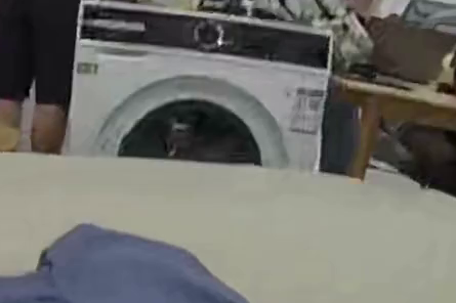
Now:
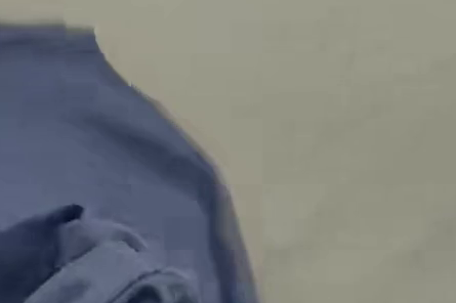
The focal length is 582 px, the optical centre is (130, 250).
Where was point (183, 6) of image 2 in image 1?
[226, 247]
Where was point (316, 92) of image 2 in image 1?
out of view
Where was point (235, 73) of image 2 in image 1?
out of view
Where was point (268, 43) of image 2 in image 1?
[305, 279]
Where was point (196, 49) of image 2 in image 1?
[249, 288]
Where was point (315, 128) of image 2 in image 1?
out of view
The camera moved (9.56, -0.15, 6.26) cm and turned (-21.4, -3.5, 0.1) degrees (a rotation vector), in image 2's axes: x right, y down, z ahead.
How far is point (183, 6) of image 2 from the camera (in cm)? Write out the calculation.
Match in image 1: (226, 247)
Lens distortion: too large to triangulate
Depth by eye: about 54.5 cm
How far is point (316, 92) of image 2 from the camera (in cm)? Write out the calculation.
Match in image 1: out of view, so can't triangulate
Depth by eye: about 42.8 cm
